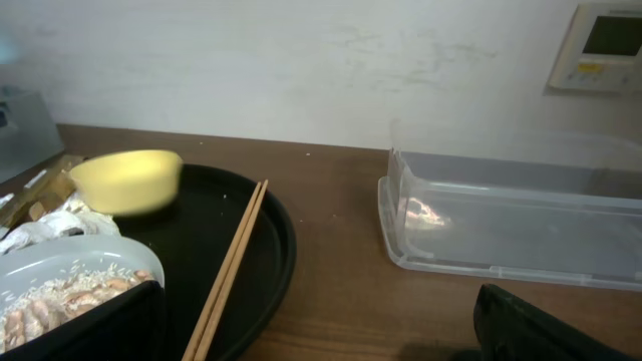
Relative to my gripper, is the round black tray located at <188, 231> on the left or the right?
left
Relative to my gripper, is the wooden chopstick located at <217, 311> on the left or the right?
left
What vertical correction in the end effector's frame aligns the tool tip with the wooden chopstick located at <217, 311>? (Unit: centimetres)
14.5 cm down
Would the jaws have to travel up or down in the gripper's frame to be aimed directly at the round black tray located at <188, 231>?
down
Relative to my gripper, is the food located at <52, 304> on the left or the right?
left
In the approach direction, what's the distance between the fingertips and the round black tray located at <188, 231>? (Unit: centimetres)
24.8 cm
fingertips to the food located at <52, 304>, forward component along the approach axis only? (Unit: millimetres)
129 mm
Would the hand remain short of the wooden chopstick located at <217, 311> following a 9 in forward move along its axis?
no
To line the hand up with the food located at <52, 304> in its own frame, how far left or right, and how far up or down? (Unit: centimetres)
22.3 cm left, 13.6 cm down
